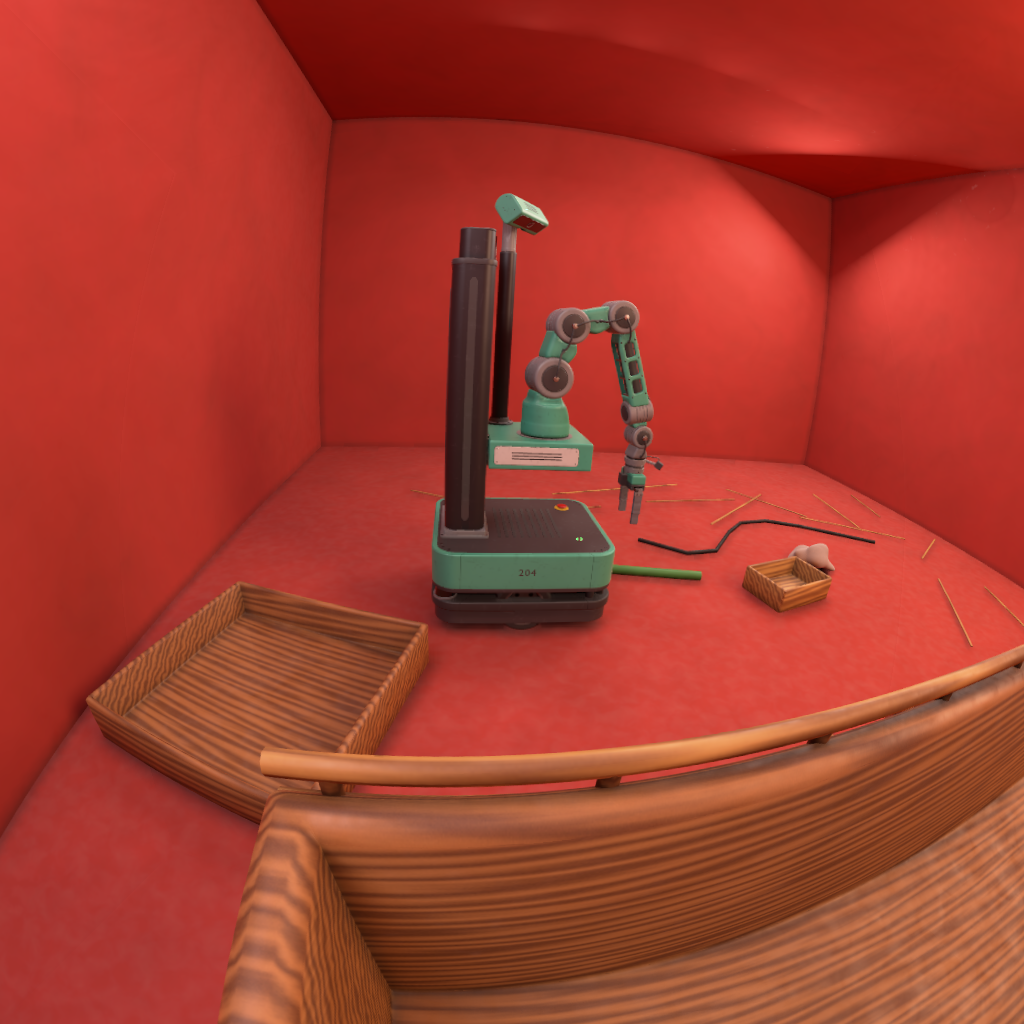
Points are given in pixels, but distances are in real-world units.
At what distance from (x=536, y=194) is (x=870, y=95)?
219.2 cm

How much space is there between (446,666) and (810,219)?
13.707ft

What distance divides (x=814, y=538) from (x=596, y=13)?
2689mm

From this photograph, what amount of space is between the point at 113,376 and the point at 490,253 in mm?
1067

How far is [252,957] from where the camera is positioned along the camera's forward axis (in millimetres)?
184

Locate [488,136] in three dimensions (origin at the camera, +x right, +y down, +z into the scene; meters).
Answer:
(-0.157, -2.512, 2.688)

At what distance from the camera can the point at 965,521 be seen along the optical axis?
212.5cm

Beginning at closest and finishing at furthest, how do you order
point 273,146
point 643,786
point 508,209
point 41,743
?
point 643,786 → point 41,743 → point 508,209 → point 273,146

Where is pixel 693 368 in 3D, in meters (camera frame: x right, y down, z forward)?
(1.338, -1.058, 3.419)

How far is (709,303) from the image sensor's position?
10.665ft

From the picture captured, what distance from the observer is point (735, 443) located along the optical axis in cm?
366.6

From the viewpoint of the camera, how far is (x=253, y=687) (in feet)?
3.447

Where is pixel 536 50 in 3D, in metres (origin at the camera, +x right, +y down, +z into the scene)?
(0.121, -2.279, 1.722)

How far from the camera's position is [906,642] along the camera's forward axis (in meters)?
1.333

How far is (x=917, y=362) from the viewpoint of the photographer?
244.9cm

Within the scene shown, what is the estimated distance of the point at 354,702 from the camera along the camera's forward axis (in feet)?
3.468

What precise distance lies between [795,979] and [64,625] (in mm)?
1590

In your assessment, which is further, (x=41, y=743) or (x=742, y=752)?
(x=41, y=743)

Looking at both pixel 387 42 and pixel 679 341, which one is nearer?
pixel 387 42

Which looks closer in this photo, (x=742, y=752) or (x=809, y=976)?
(x=742, y=752)

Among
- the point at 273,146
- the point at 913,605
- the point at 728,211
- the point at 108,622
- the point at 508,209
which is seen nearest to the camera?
the point at 108,622

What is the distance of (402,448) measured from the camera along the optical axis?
336.8cm

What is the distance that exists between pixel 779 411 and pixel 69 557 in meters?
4.340
